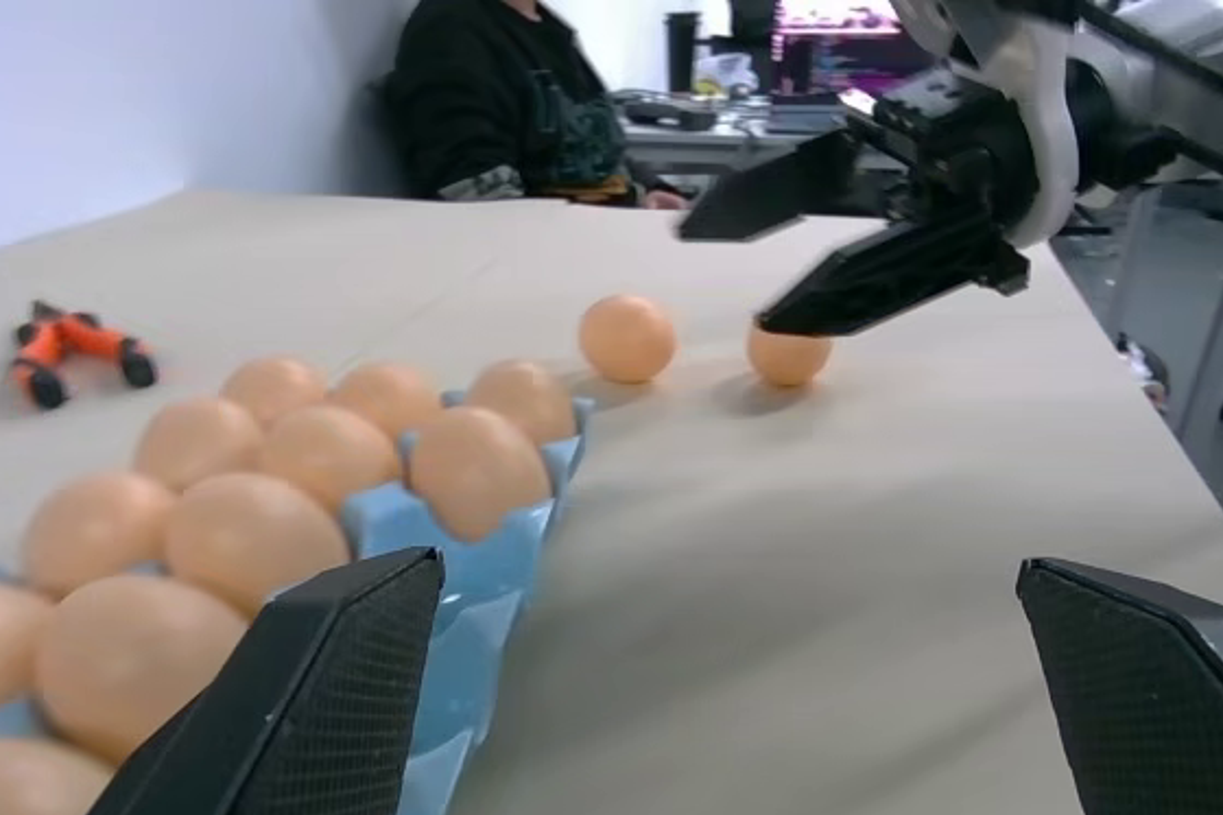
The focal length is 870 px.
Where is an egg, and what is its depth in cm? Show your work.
Position in the image: (477, 468)
Edge pixels: (427, 501), (525, 436)
Span in the image = √((525 - 427)² + (501 - 436)²) = 118 px
Real span ≈ 3.6 cm
Distance = focal length × real span / span in the image = 870 × 3.6 / 118 = 26.5 cm
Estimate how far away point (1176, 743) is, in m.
0.072
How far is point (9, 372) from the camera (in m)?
0.438
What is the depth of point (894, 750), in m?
0.215
